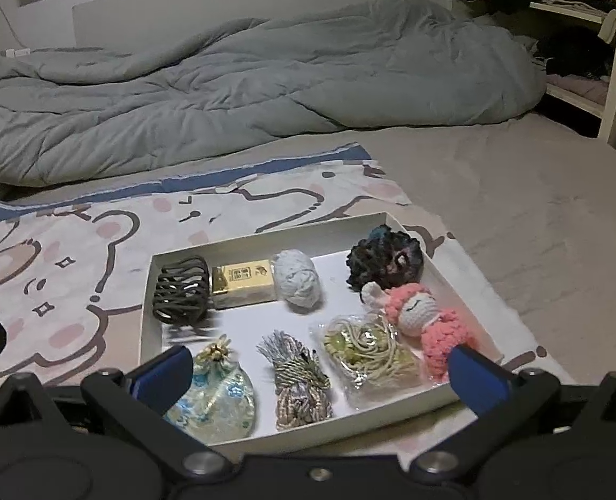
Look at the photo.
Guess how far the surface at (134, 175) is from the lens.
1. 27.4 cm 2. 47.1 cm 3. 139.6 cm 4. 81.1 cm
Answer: 4. 81.1 cm
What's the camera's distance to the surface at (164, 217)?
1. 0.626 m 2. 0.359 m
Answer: 1. 0.626 m
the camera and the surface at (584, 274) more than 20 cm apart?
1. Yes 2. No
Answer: 1. Yes
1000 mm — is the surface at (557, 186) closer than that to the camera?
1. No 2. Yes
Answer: 2. Yes
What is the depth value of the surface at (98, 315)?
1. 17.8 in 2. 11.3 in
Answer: 1. 17.8 in
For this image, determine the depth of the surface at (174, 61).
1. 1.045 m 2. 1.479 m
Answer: 1. 1.045 m
